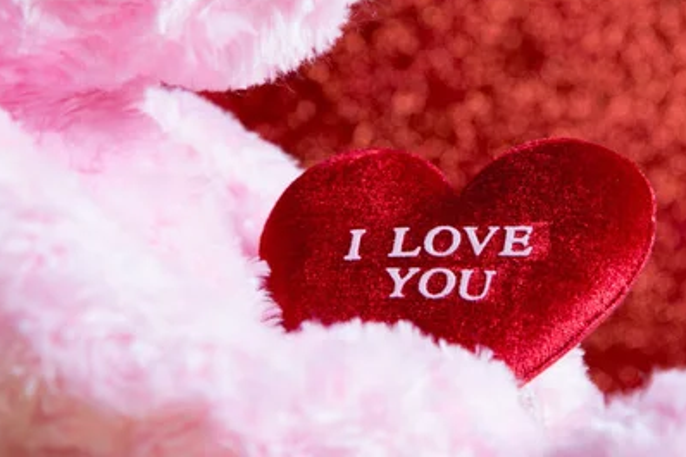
Does the spot at pixel (450,275) lie farther from the camera than the spot at pixel (92,330)?
Yes.
checking depth order, the spot at pixel (571,290) or the spot at pixel (137,307) nearer the camera?
The spot at pixel (137,307).
Need depth of the red satin heart from the camera. Measure in cm.
32 centimeters.
